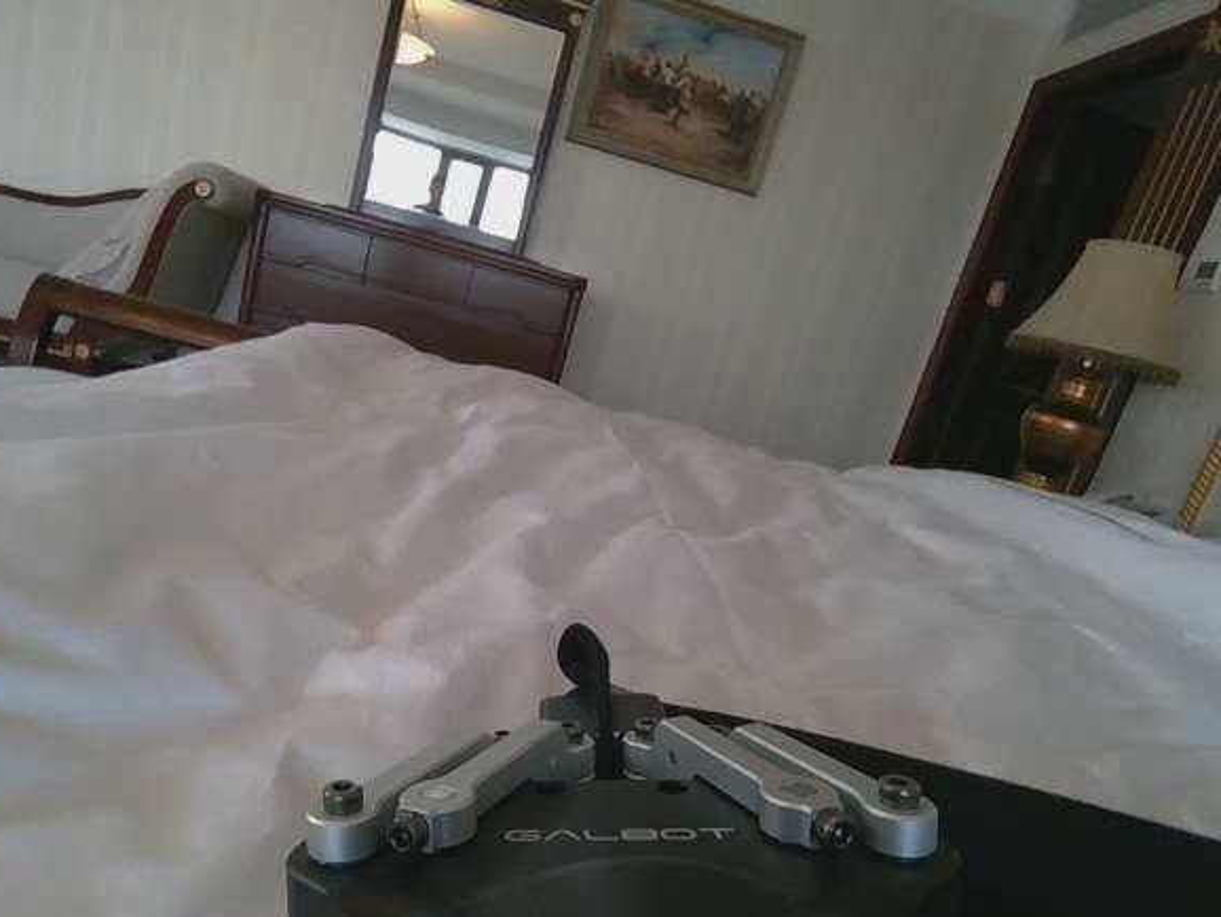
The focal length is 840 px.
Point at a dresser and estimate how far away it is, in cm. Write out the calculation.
Pixel: (330, 265)
Edge pixels: (250, 256), (570, 333)
Size in pixels = √((570 - 250)² + (333 - 256)²) = 329 px
Actual size ≈ 113.2 cm
Distance = focal length · actual size / size in pixels = 840 · 113.2 / 329 = 289.0 cm
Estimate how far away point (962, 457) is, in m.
3.515
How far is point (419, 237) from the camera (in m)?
2.864
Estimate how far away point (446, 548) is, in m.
0.500
